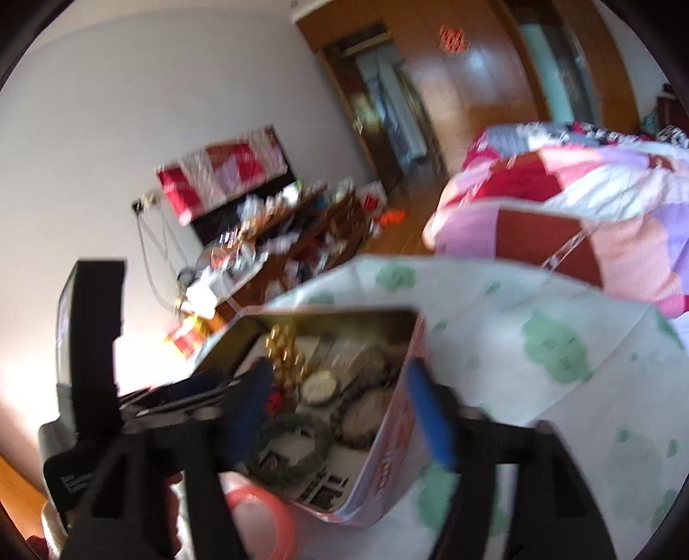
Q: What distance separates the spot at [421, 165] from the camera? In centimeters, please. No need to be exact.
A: 356 cm
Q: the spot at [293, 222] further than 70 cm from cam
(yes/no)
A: yes
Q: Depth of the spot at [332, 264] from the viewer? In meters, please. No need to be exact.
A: 1.68 m
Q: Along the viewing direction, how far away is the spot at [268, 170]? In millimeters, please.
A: 1611 mm
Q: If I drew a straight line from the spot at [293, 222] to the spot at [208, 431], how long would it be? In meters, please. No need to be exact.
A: 1.71 m
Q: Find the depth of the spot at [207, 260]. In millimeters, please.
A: 1415 mm
